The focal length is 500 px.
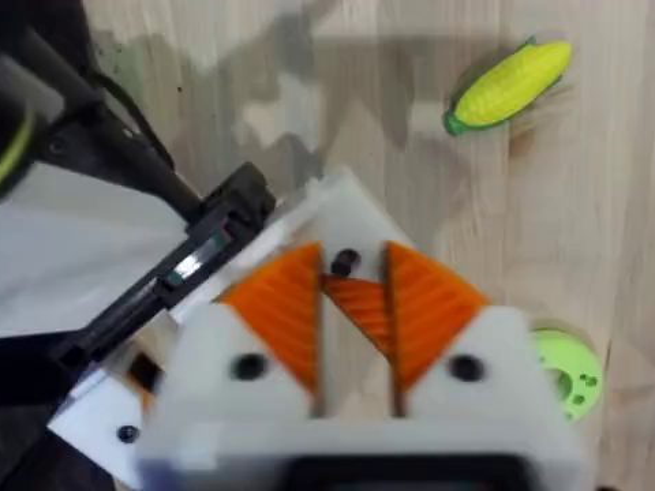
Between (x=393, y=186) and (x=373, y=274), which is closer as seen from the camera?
(x=373, y=274)

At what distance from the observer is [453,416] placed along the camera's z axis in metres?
0.11

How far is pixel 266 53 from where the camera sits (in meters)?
0.34

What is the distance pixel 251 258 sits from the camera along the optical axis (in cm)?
18.8

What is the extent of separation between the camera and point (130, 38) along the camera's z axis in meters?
0.34

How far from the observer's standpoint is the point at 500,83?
31.8 centimetres

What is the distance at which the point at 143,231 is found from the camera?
0.16 m

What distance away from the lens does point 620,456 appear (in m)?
0.45

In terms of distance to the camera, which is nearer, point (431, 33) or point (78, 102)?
point (78, 102)

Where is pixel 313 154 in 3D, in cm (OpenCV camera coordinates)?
(-1.0, -6.7, 36.8)

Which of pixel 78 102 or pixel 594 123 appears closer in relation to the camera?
pixel 78 102

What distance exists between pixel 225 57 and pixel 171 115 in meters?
0.06

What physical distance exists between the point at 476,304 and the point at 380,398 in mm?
315

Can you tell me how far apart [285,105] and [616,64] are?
0.23m

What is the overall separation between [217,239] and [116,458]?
0.12 meters

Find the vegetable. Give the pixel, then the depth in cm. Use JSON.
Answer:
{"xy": [512, 83], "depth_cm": 31.7}

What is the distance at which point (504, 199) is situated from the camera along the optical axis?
373 millimetres

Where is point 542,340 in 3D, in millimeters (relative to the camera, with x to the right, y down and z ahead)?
(172, 76, 394)
